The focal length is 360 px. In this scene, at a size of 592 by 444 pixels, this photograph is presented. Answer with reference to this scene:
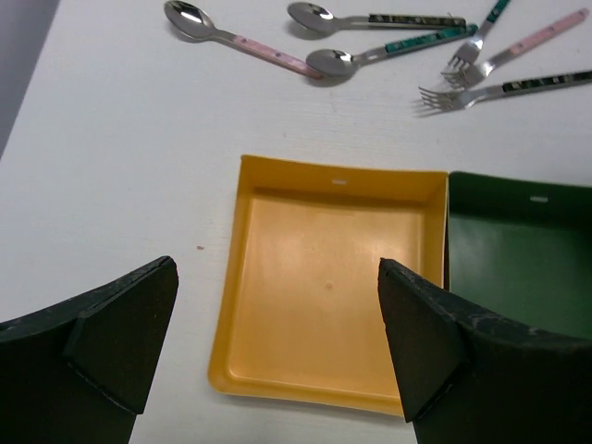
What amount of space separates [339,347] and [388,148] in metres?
0.213

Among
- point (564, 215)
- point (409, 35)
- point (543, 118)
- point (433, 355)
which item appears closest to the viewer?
point (433, 355)

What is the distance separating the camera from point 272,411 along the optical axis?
320mm

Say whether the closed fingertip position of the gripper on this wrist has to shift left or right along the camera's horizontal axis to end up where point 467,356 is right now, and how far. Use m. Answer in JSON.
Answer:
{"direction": "right", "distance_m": 0.042}

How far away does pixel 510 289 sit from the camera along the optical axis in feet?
1.121

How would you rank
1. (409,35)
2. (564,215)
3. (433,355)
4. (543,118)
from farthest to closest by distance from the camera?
(409,35) → (543,118) → (564,215) → (433,355)

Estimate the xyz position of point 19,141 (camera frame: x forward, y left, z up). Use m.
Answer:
(0.416, 0.312, 0.097)

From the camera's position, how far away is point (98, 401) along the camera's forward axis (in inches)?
3.54

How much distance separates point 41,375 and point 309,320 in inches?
11.25

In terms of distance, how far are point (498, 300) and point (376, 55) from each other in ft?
0.975

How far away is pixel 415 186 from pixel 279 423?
0.245m

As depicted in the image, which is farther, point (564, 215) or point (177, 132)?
point (177, 132)

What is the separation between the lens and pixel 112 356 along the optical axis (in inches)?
3.82

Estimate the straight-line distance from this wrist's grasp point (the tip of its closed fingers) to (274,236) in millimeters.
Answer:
217

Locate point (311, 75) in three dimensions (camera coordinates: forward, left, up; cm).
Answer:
(41.9, -2.6, 17.4)

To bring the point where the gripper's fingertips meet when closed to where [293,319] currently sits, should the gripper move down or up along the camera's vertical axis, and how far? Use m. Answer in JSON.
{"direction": "down", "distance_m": 0.072}

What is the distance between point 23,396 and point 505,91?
47.7cm

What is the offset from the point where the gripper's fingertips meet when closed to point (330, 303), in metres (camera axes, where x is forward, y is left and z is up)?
(0.195, -0.045, -0.057)

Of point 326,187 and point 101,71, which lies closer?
point 326,187

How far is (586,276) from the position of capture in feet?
1.120

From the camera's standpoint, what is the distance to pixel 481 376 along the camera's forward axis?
68 mm

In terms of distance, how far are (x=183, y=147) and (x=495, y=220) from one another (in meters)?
0.336

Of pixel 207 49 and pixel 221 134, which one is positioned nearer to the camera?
pixel 221 134

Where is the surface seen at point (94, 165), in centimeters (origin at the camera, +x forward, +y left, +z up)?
(40.2, 21.7, 6.8)

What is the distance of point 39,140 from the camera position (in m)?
0.416

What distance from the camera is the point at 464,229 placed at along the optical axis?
0.360m

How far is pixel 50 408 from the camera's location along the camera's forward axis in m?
0.073
